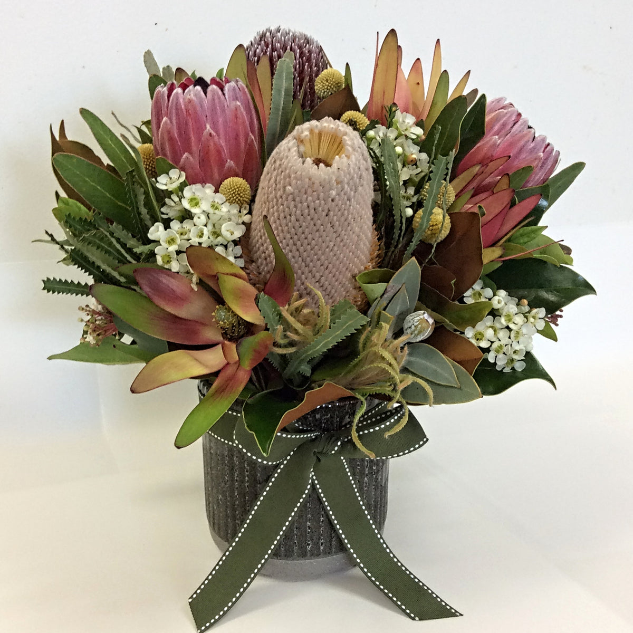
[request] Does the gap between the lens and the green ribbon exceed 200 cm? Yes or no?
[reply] no
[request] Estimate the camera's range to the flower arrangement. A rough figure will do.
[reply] 74 cm
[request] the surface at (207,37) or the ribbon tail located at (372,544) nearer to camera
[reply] the ribbon tail located at (372,544)
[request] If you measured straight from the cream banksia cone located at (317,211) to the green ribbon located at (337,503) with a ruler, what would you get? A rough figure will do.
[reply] 22 cm
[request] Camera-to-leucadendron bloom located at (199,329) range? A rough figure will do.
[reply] 74 cm
